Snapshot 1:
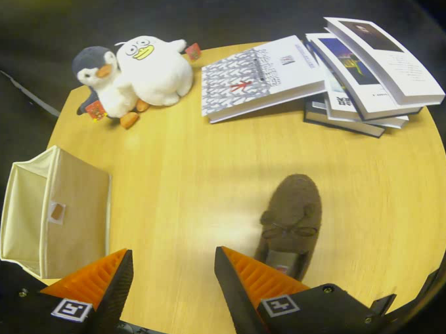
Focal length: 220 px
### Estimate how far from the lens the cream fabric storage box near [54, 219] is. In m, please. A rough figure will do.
Roughly 0.26 m

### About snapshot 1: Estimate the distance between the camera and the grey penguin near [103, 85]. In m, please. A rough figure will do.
Roughly 0.39 m

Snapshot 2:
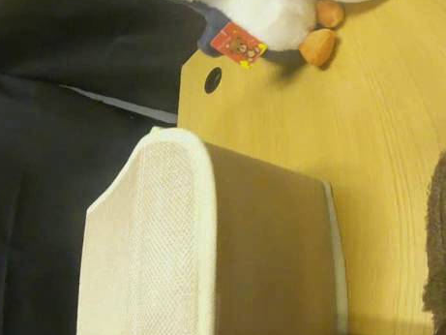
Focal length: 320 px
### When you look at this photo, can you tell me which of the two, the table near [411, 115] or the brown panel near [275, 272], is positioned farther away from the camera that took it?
The table

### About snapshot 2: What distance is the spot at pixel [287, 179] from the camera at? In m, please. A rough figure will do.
Roughly 0.24 m

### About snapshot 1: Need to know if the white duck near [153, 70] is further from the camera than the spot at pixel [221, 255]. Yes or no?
Yes

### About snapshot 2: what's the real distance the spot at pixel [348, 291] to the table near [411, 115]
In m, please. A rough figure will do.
Roughly 0.17 m

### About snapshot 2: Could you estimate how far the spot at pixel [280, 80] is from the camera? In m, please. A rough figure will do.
Roughly 0.40 m

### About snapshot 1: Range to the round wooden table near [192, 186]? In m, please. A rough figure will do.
Roughly 0.40 m

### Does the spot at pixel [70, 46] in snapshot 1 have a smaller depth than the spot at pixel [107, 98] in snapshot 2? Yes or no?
Yes

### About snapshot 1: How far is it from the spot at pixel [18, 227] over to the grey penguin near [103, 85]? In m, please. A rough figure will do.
Roughly 0.43 m

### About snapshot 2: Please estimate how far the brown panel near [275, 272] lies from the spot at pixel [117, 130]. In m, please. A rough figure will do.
Roughly 0.85 m

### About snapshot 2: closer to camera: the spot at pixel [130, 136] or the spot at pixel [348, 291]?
The spot at pixel [348, 291]

